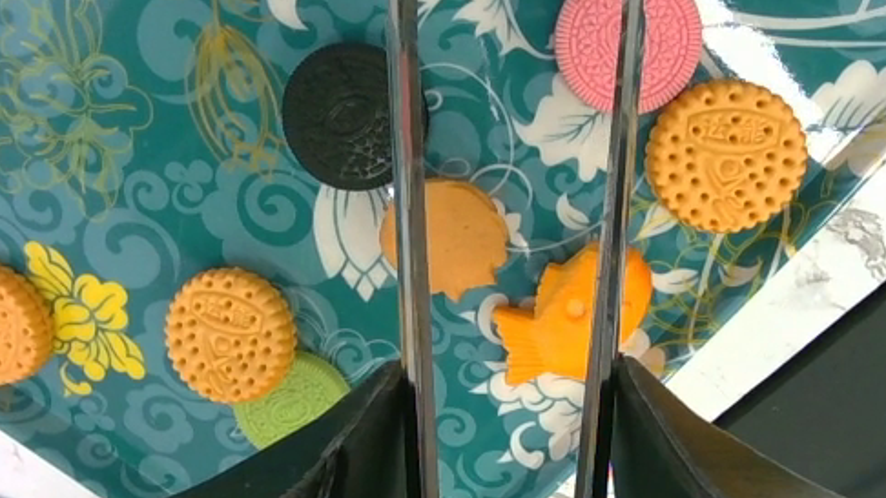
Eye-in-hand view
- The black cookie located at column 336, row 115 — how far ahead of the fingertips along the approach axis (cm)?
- About 10.2 centimeters, forward only.
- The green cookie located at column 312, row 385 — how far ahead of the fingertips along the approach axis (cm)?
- About 5.7 centimeters, forward only.
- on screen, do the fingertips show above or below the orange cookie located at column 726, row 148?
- The fingertips appear below the orange cookie located at column 726, row 148 in the photo.
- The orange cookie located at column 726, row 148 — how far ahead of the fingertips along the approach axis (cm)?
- About 9.1 centimeters, forward only.
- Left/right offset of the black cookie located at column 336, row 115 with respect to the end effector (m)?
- Something like 0.054 meters left.
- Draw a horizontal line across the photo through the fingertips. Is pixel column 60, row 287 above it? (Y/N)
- Y.
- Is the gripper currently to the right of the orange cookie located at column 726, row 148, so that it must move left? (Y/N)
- N.
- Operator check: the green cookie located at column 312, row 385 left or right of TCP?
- From what I can see, left.
